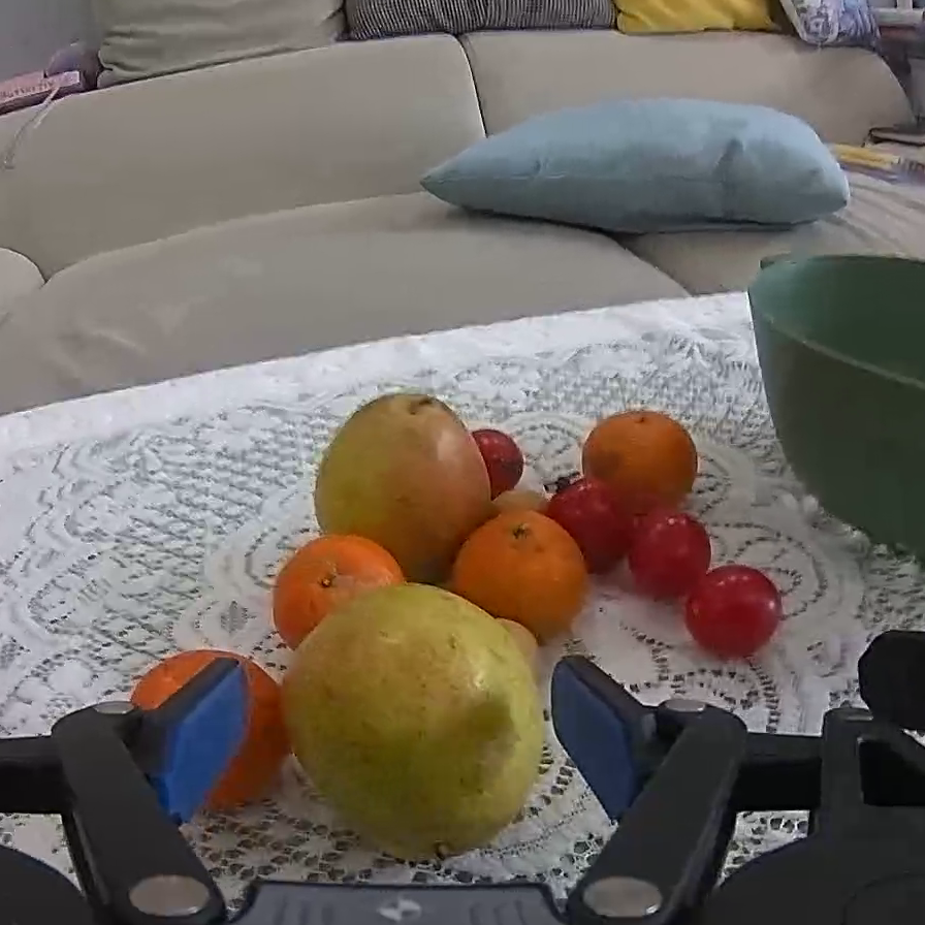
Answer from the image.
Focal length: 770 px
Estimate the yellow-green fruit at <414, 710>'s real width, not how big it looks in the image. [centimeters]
5.7 centimetres
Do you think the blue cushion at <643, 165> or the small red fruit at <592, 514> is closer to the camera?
The small red fruit
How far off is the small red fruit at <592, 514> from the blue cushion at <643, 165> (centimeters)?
57.8 centimetres
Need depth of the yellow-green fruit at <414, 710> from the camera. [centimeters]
16.0 centimetres
